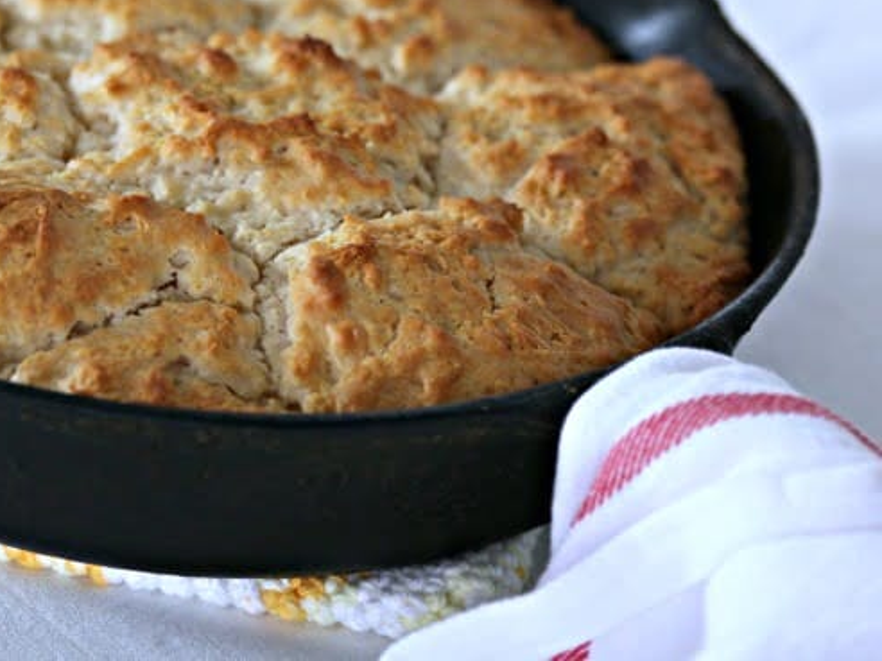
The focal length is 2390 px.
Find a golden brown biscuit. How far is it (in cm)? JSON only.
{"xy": [434, 314], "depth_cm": 52.8}
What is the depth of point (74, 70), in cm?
60.4
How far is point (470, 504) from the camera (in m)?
0.502
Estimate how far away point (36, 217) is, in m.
0.525
